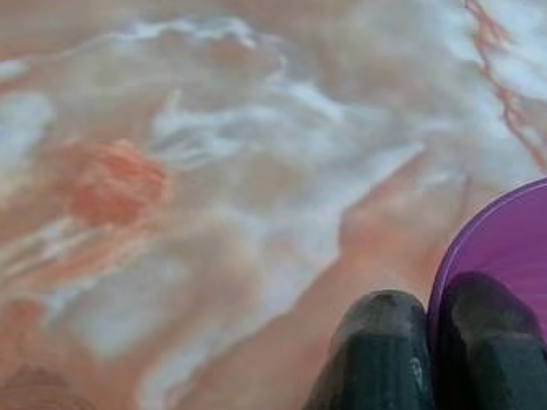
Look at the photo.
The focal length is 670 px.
Input: Looking at this photo, is the spot at pixel (355, 30) or the spot at pixel (468, 353) farther from where the picture was taken?
Output: The spot at pixel (355, 30)
Input: The spot at pixel (355, 199) or the spot at pixel (370, 33): which one is nearer the camera?
Output: The spot at pixel (355, 199)
Input: Tell me how far into the scene the spot at pixel (178, 301) sits, measured from the camera. Give it in cm.
Output: About 22.2 centimeters
